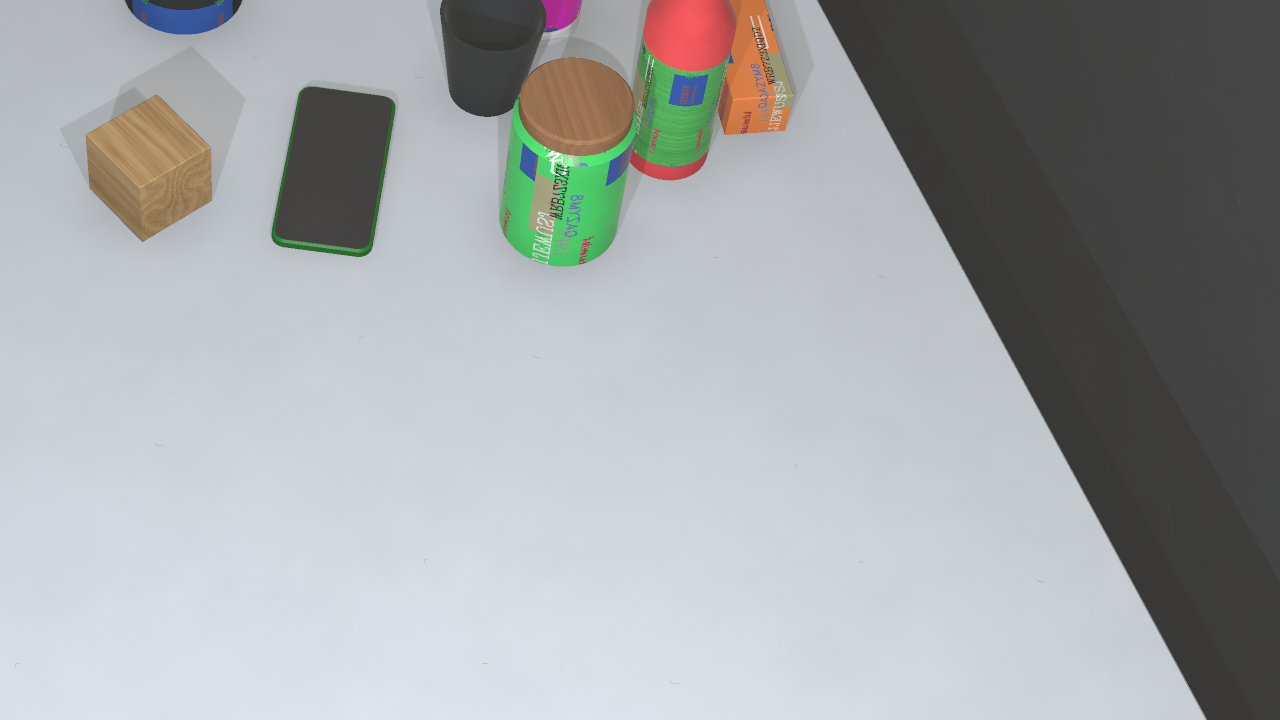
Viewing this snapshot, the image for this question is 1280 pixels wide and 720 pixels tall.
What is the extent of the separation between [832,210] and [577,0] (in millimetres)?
240

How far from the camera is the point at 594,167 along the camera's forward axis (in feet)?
5.433

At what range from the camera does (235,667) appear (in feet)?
5.044

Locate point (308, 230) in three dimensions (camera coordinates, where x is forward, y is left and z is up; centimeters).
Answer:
(172.5, 22.3, 8.7)

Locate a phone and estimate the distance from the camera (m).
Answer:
(334,172), 1.757 m

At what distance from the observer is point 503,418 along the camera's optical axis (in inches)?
65.60

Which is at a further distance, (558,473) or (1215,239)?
(1215,239)

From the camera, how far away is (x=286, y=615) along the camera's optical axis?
1.562 meters

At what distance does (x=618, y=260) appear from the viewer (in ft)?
5.755

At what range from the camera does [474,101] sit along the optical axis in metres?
1.799

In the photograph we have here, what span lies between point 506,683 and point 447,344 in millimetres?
255

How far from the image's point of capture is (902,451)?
5.547 feet

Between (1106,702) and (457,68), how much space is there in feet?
2.020

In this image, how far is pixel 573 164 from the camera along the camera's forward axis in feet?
5.418

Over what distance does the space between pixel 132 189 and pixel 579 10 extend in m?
0.370

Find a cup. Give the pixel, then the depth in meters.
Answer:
(489,51), 1.746 meters

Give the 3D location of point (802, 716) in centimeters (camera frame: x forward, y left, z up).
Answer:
(156.6, -9.9, -21.8)

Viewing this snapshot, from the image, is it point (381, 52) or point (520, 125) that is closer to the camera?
point (520, 125)
